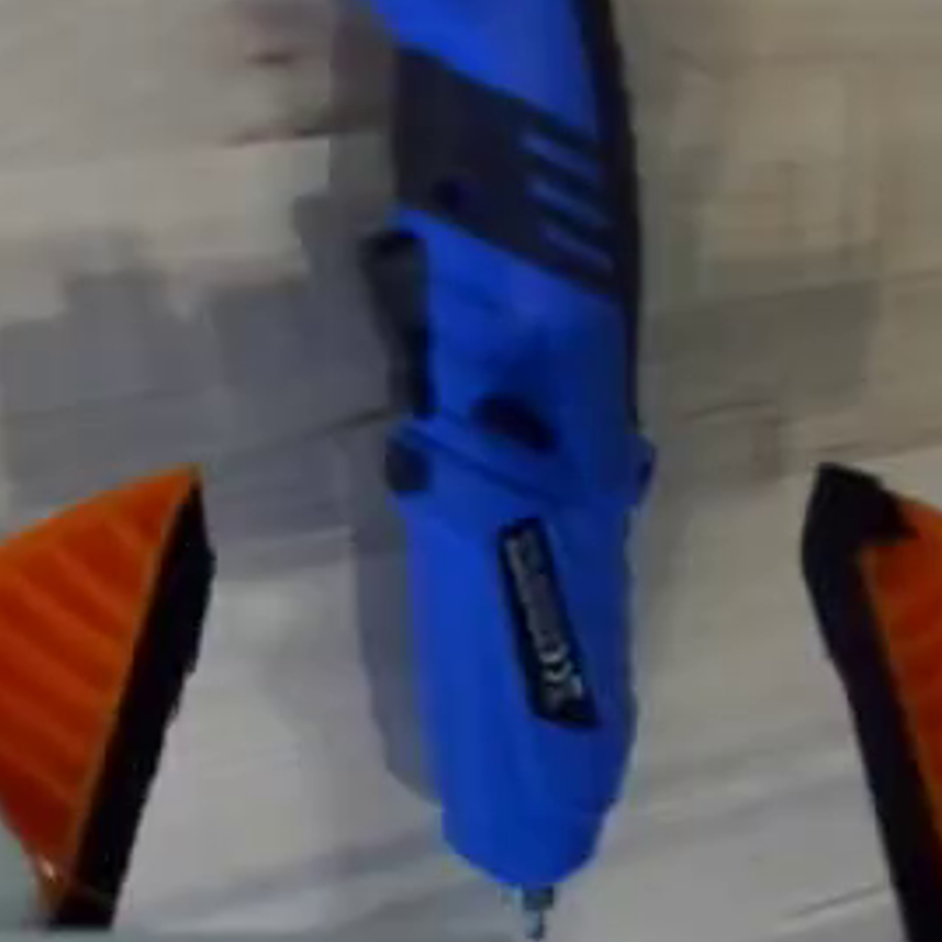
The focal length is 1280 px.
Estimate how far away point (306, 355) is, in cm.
26.3
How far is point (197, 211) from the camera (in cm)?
24.6
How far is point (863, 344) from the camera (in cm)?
30.0
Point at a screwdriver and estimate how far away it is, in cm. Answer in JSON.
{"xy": [499, 372], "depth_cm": 23.5}
